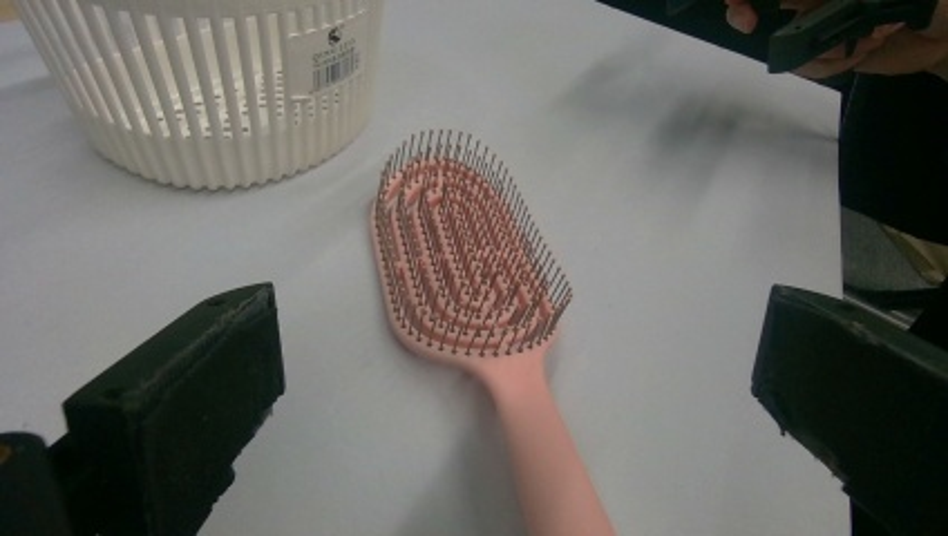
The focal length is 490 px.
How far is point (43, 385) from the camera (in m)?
0.159
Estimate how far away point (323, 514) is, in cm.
14.7
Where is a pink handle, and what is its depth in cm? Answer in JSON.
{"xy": [564, 512], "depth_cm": 14.2}
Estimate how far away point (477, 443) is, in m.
0.172
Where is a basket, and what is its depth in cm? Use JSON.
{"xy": [215, 88], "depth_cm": 19.6}
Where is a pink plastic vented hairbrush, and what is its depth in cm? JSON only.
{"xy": [475, 284], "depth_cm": 20.6}
